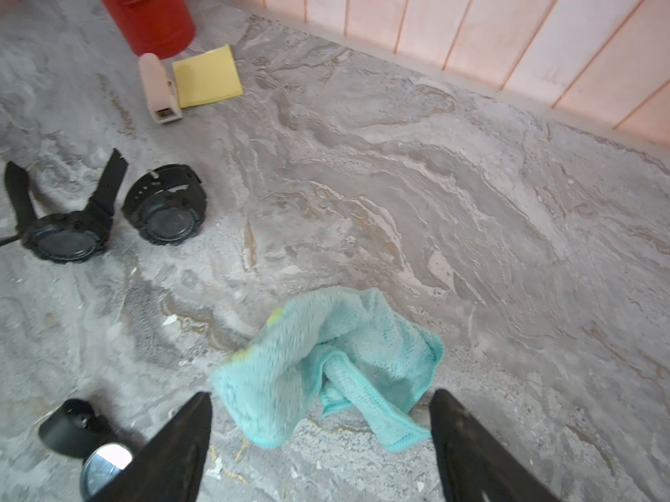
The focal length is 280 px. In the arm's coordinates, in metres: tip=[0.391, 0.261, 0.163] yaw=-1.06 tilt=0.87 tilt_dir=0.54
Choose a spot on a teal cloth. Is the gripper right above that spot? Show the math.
Teal cloth: at (328, 347)
Spot straight below the gripper: (335, 391)
Offset right in the image ~ -0.005 m
Offset up in the image ~ 0.028 m
Image right, in the arm's axes = (cos(yaw), sin(yaw)) = (cos(-1.06), sin(-1.06)) = (0.489, -0.872)
Image up, in the arm's axes = (-sin(yaw), cos(yaw)) = (0.872, 0.489)
Move = offset right * image right + offset up * image up = -0.005 * (0.489, -0.872) + 0.028 * (0.872, 0.489) = (0.022, 0.018) m
Target = tip + move = (0.391, 0.261) + (0.022, 0.018) = (0.413, 0.279) m
Distance to move = sqrt(0.022**2 + 0.018**2) = 0.028 m
Lined up (within 0.02 m)? 0.028 >= 0.02, so no
